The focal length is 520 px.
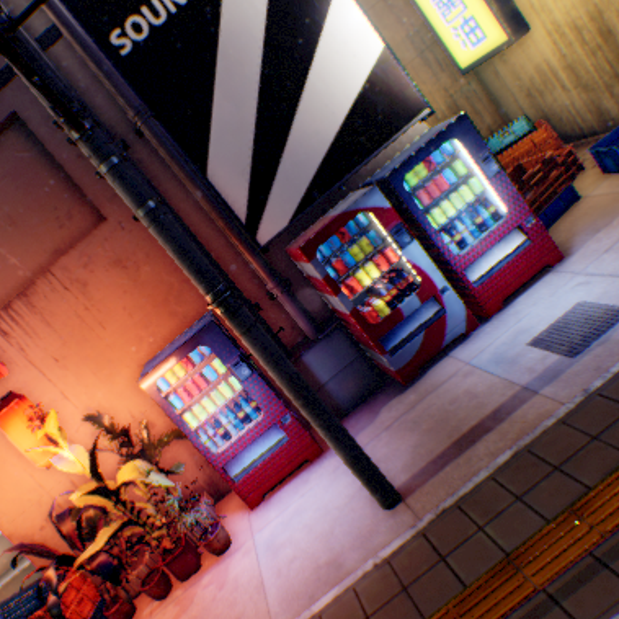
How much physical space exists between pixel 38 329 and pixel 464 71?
874 cm

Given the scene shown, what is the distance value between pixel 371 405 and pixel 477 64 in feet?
22.2

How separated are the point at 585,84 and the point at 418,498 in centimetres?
733

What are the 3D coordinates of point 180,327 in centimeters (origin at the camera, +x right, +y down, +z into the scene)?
(-168, 24, 652)

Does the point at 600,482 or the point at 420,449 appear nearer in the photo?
the point at 600,482

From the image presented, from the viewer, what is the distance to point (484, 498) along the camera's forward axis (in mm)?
4165

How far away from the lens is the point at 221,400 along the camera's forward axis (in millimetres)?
5975

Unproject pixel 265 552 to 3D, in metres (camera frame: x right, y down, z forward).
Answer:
(-0.48, 2.49, 5.27)

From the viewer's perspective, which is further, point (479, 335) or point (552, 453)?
point (479, 335)

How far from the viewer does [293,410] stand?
6581mm

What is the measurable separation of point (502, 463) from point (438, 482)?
55cm

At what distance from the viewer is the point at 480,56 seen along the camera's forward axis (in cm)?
966

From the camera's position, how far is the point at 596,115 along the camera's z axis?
29.8 ft

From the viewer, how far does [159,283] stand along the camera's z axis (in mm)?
6400

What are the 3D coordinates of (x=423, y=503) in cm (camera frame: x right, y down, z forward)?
(92, 163, 451)

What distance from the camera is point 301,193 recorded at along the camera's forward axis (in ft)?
21.3

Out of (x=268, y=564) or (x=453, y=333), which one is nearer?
(x=268, y=564)

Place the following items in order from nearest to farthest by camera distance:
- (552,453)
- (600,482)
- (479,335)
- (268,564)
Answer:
(600,482), (552,453), (268,564), (479,335)

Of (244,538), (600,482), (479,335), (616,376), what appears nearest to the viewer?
(600,482)

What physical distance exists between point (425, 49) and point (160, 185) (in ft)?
21.9

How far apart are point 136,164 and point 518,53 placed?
22.7ft

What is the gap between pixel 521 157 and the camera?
9185 mm

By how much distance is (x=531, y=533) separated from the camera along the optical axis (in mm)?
3668
